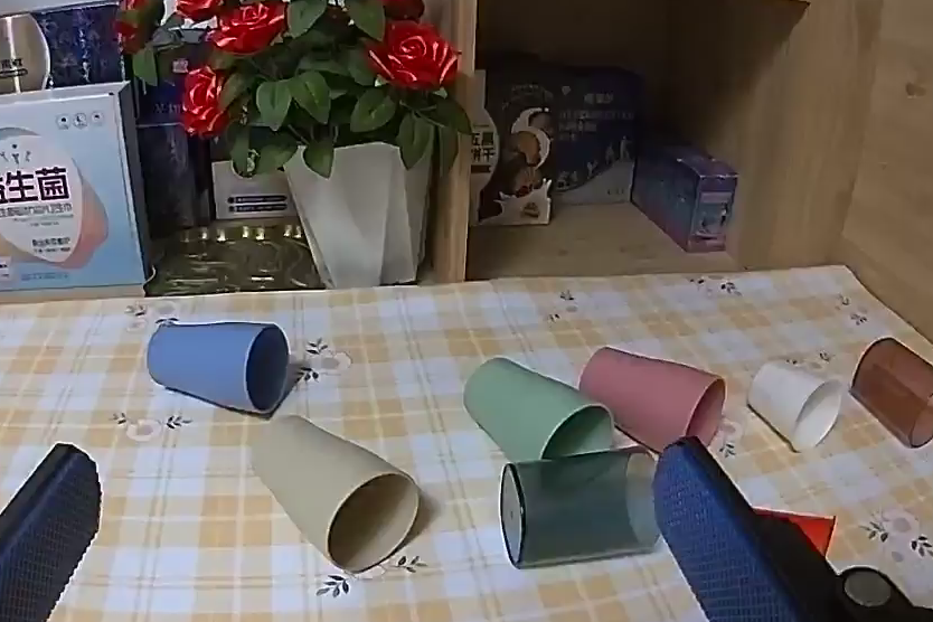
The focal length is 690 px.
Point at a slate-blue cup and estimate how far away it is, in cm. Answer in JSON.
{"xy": [231, 365], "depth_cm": 51.0}
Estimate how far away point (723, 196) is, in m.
0.845
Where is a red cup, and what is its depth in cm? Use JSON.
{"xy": [659, 401], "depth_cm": 46.7}
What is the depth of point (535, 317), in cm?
68.4
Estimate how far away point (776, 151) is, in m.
0.748
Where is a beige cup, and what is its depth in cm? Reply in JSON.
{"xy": [342, 481], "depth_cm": 38.2}
